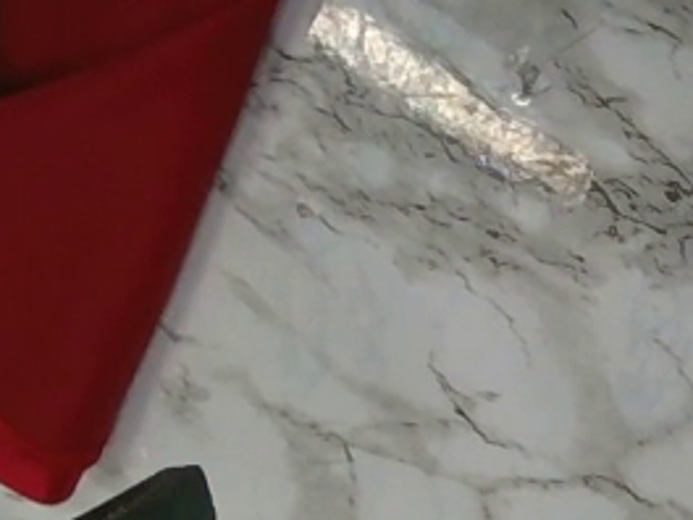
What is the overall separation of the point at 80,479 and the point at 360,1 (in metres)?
0.165

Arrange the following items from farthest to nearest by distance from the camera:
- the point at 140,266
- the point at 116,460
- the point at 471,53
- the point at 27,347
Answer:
the point at 116,460 → the point at 27,347 → the point at 140,266 → the point at 471,53

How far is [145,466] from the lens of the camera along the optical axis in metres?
0.325

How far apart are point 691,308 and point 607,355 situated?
0.080ft

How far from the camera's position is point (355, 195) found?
0.263 meters

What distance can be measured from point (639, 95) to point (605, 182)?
0.021 meters

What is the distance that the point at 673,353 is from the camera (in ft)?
0.763

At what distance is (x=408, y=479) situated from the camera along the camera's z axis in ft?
0.918

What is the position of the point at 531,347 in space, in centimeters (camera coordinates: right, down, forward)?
(4.6, 2.2, 25.0)

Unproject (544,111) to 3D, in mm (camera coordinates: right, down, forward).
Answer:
(45, -33, 232)

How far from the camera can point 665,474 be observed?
24.2 centimetres

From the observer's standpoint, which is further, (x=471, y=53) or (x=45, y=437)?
(x=45, y=437)

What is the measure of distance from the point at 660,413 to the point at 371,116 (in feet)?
0.327

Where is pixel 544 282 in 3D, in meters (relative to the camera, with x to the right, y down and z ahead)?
(0.047, 0.005, 0.244)

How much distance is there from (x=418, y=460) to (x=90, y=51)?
0.130 m

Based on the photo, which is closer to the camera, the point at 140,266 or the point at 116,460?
the point at 140,266

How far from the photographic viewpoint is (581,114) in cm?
22.8

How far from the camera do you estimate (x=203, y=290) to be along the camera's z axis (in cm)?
29.4

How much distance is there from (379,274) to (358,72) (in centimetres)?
5.0

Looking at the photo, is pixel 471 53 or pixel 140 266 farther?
pixel 140 266

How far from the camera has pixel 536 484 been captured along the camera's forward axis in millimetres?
261

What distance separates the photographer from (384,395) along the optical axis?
276 millimetres

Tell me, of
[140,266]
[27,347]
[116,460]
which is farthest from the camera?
[116,460]
